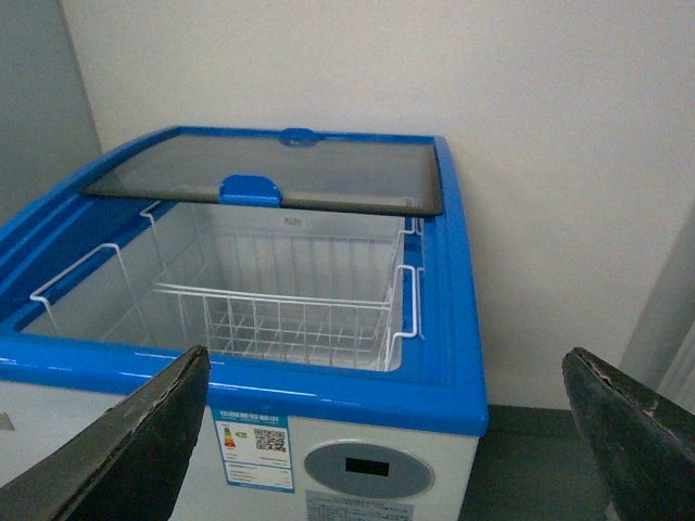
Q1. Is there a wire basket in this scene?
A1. Yes, there is a white wire basket.

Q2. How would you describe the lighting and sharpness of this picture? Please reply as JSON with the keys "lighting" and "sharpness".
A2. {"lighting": "bright and fairly even", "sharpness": "mostly clear"}

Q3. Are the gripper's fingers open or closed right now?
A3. They're open.

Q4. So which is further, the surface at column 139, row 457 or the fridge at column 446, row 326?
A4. the fridge at column 446, row 326

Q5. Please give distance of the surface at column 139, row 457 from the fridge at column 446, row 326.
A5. 33.4 cm

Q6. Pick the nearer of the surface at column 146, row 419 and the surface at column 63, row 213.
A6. the surface at column 146, row 419

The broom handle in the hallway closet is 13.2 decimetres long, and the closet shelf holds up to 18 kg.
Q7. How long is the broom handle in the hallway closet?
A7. 13.2 decimetres

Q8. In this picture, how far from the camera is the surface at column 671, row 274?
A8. 82.9 cm

